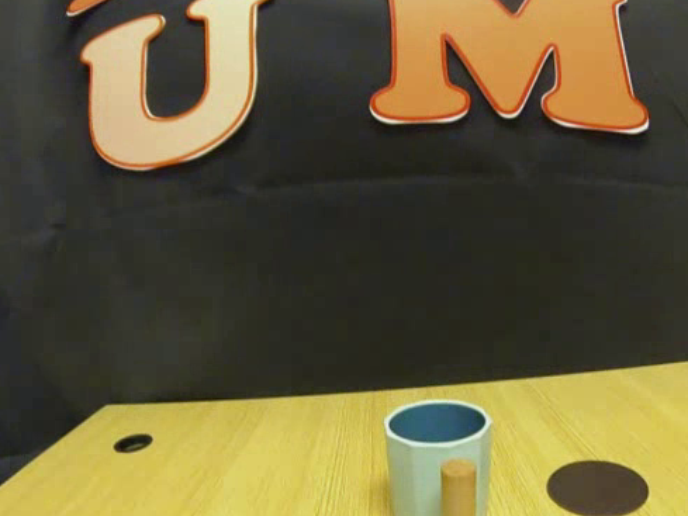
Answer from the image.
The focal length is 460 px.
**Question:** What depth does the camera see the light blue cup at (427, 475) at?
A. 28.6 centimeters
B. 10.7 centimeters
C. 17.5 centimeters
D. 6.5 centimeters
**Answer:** A.

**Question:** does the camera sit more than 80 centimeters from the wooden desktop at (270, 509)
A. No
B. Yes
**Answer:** A.

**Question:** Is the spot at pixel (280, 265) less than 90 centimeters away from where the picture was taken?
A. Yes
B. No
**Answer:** A.

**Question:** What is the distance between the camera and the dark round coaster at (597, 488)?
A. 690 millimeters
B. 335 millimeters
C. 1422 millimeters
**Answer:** B.

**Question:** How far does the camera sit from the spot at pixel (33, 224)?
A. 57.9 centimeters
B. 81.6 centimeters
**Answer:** A.

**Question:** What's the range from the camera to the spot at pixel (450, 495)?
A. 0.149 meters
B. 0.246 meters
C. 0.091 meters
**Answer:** B.

